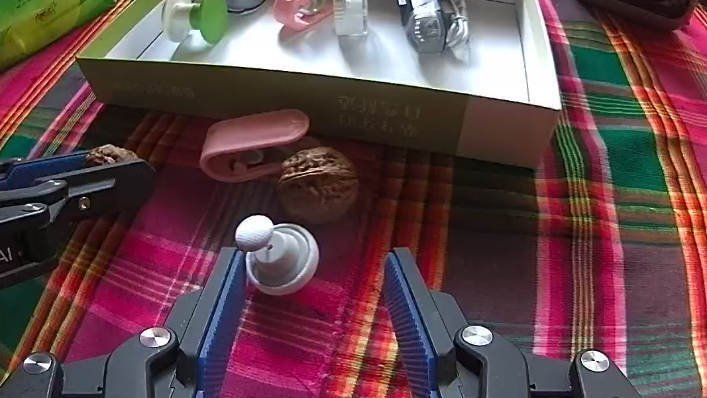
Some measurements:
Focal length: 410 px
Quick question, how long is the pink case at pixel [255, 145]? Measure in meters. 0.044
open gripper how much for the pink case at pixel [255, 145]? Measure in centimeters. 2.6
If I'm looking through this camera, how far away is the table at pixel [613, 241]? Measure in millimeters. 127
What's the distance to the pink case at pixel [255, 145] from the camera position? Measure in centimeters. 15.5
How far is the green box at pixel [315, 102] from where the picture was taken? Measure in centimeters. 16.7
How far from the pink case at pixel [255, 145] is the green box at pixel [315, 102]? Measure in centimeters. 3.2
